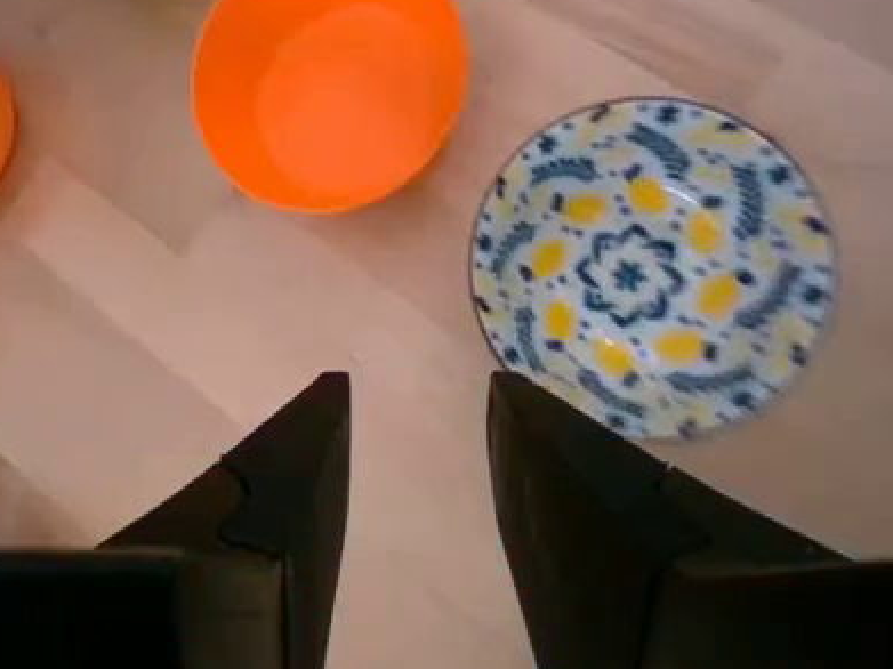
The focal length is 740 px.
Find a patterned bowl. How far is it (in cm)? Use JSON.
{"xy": [652, 268], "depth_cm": 30.6}
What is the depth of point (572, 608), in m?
0.077
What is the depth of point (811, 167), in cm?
30.4
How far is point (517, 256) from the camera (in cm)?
30.2
